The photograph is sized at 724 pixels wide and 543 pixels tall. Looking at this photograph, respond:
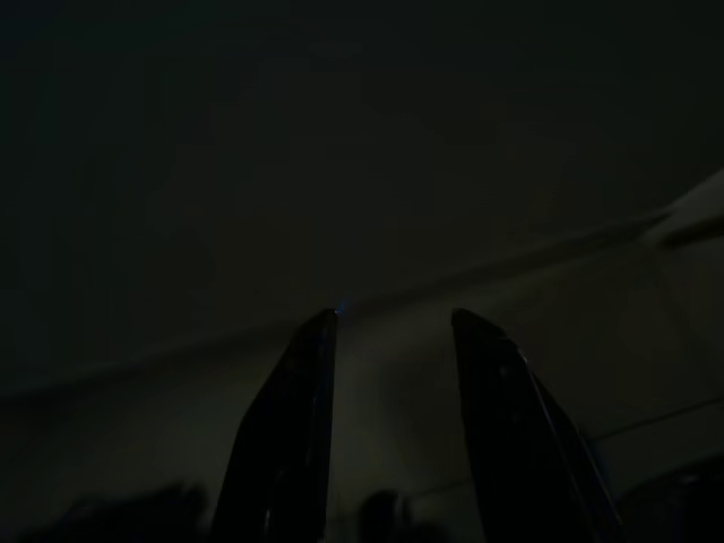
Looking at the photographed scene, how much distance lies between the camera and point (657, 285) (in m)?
0.759

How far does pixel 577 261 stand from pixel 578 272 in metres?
0.019

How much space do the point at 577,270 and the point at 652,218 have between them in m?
0.143

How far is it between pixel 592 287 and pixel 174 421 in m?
0.731

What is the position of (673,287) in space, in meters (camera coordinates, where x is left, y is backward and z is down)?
(-0.526, -0.758, 0.023)

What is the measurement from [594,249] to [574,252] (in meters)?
0.039

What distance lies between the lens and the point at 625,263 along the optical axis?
0.771 metres

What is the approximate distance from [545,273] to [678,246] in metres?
0.243

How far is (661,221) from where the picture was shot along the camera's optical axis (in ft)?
2.490

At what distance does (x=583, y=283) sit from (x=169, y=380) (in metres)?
0.715

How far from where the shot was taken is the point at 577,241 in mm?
729

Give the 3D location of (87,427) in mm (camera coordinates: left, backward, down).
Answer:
(461, -751, 256)

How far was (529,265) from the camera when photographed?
0.758 meters

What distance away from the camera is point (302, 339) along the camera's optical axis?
0.092 meters

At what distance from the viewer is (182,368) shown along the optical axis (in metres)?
0.755

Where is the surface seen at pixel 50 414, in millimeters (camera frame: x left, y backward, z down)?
(526, -754, 237)

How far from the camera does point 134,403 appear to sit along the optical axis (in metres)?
0.754

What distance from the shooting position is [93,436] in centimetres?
74.8
